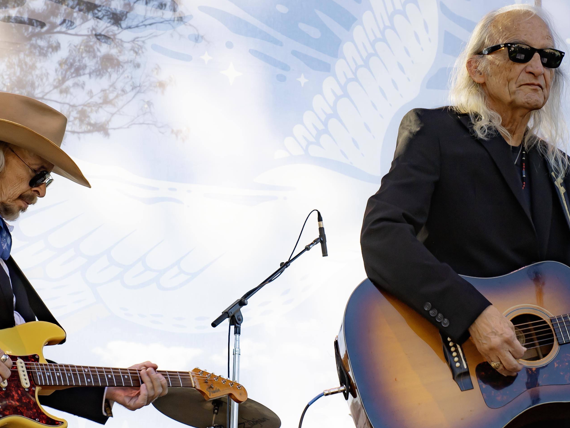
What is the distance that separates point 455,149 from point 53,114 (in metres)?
1.72

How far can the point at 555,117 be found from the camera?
10.0 ft

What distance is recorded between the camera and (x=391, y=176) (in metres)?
2.57

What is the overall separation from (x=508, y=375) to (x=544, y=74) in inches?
41.1

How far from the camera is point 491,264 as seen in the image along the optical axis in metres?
2.51

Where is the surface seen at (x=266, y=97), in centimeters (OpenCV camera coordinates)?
(-12, -79, 582)

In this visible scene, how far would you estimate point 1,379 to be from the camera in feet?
8.91

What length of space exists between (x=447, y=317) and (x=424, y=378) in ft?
0.62

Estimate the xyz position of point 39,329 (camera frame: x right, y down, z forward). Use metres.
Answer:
(-0.86, 0.41, 3.03)

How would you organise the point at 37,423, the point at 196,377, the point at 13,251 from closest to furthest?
1. the point at 37,423
2. the point at 196,377
3. the point at 13,251

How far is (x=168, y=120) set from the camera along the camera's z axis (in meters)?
5.72

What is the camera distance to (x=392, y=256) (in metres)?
2.38

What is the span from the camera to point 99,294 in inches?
211

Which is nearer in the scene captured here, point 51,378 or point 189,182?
point 51,378

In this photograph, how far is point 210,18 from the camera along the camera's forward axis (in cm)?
594

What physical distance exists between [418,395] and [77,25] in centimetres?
437

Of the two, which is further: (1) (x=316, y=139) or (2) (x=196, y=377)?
(1) (x=316, y=139)

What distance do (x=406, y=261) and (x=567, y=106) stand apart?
362cm

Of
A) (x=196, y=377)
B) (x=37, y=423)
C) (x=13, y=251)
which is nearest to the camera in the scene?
(x=37, y=423)

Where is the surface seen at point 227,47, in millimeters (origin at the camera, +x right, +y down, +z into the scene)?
(-391, -1141, 5903)

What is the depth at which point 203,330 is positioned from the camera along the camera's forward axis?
5.33 m

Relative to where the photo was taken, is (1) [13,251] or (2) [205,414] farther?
(1) [13,251]

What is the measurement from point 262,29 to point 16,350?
360cm
